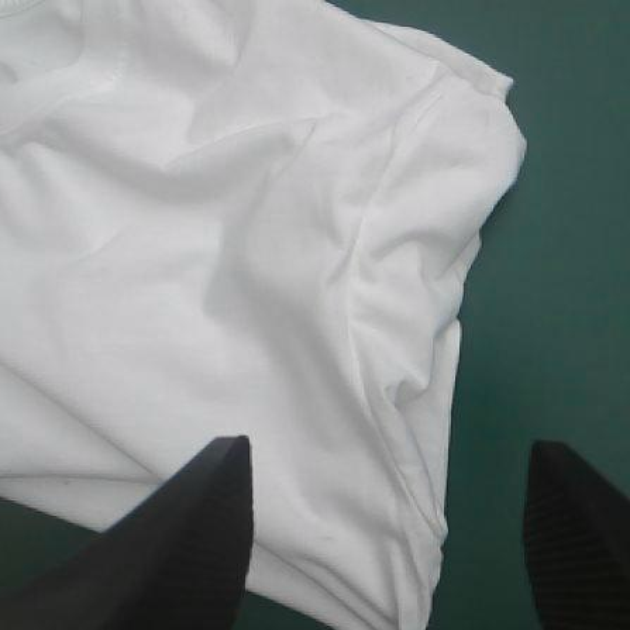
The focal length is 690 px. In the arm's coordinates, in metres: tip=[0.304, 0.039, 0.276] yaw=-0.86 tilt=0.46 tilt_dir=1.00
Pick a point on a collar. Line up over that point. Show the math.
Collar: pixel (3, 97)
Going straight down, the gripper lands at: (441, 410)
Error right in the picture ~ -0.209 m
Error up in the picture ~ 0.144 m
Picture right, in the arm's axes = (cos(yaw), sin(yaw)) = (cos(-0.86), sin(-0.86)) = (0.652, -0.758)
Picture up, in the arm's axes = (-sin(yaw), cos(yaw)) = (0.758, 0.652)
Move = error right * picture right + error up * picture up = -0.209 * (0.652, -0.758) + 0.144 * (0.758, 0.652) = (-0.027, 0.252) m
New position = tip + move = (0.304, 0.039) + (-0.027, 0.252) = (0.277, 0.291) m
Length of the move = sqrt((-0.027)**2 + 0.252**2) = 0.253 m
Lined up to begin with (within 0.02 m)? 0.253 >= 0.02, so no
